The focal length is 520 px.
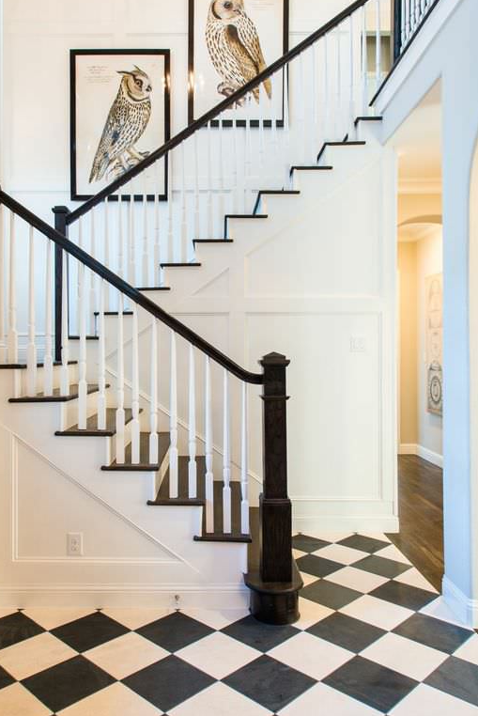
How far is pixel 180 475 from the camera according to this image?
9.82 feet

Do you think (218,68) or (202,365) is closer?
(202,365)

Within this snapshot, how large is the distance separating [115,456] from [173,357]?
0.58 m

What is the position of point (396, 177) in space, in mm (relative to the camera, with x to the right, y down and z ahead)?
(1150, -1334, 3863)

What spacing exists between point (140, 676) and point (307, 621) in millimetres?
836

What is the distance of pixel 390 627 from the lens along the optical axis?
245cm

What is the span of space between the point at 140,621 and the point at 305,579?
96 cm

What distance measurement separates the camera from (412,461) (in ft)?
19.8

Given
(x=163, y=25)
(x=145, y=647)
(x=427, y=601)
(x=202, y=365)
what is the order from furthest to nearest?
(x=163, y=25), (x=202, y=365), (x=427, y=601), (x=145, y=647)

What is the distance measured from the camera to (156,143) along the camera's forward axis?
14.0 feet

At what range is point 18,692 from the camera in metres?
1.91

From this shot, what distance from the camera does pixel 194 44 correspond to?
426 centimetres

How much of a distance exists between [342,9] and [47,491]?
172 inches

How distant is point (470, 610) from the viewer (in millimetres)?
2471

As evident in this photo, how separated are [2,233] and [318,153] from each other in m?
2.38

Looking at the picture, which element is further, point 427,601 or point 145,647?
point 427,601

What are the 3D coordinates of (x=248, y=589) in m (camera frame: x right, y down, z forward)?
(0.04, 1.14, 2.58)

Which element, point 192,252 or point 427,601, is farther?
point 192,252

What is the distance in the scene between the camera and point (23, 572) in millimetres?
2547

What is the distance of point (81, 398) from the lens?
2.58 m

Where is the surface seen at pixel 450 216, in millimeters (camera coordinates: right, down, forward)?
(1054, -713, 2660)

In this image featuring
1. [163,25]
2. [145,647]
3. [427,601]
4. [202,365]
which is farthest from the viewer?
[163,25]

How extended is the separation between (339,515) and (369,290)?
1605 mm
